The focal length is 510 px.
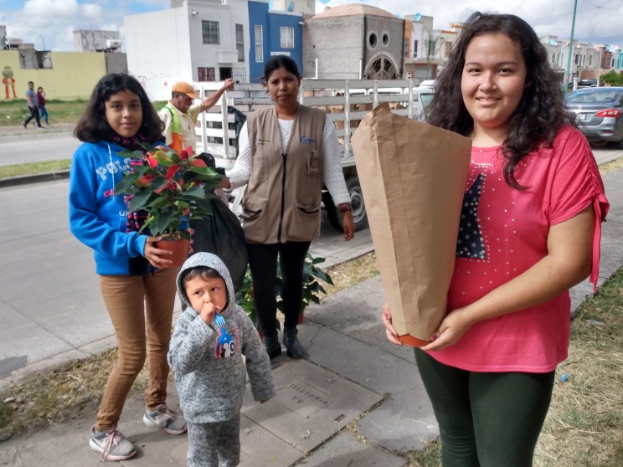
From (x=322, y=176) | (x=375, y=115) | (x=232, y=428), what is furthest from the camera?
(x=322, y=176)

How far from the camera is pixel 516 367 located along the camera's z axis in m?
1.44

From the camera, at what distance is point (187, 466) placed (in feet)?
8.19

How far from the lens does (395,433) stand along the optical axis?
8.98ft

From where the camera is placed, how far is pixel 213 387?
2087 millimetres

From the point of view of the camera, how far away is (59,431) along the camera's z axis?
9.23 ft

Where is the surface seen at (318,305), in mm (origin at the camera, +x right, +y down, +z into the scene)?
(61, 618, 4444)

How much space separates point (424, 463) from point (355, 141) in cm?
184

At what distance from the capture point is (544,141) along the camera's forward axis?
1372mm

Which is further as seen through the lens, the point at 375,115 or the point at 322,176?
the point at 322,176

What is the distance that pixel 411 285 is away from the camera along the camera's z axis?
1323 millimetres

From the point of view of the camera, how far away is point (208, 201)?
2.58m

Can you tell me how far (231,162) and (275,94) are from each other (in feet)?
9.80

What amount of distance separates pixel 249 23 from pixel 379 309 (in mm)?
34281

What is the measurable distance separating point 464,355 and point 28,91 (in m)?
22.6

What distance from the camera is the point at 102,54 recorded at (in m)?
37.0

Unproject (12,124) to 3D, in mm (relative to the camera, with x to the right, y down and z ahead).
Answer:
(-13115, -4802, 22395)

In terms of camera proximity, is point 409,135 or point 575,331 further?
point 575,331

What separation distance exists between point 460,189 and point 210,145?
212 inches

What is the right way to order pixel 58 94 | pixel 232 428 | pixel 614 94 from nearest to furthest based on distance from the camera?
pixel 232 428
pixel 614 94
pixel 58 94

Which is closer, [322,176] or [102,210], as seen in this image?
[102,210]

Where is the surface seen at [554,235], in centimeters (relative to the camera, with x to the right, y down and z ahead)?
(63, 1, 133)

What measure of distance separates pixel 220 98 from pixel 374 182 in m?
5.46
